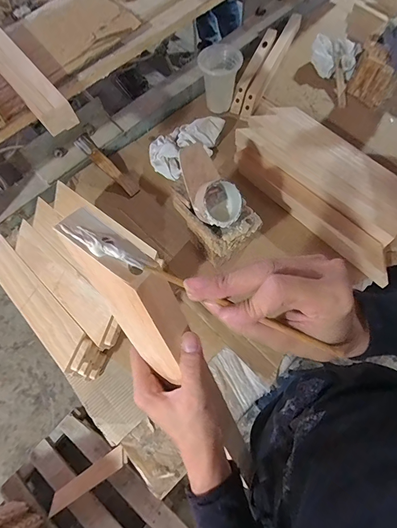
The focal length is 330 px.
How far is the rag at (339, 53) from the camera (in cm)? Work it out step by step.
Edge pixels: (312, 44), (360, 52)
Physical span ≈ 15.0 cm
Apparent span = √((360 - 312)² + (52 - 44)²) = 49 px
Depth = focal length · physical span / apparent span = 330 · 15.0 / 49 = 101.0 cm
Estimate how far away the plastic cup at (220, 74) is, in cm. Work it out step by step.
Edge pixels: (228, 44), (209, 111)
Physical span ≈ 19.5 cm
Apparent span = √((228 - 209)² + (111 - 44)²) = 70 px
Depth = focal length · physical span / apparent span = 330 · 19.5 / 70 = 91.9 cm
